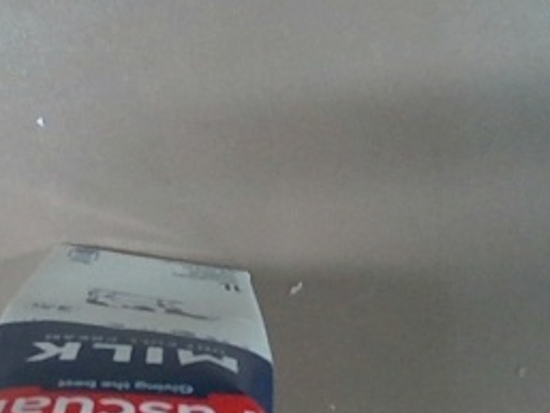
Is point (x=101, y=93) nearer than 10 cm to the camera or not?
No.
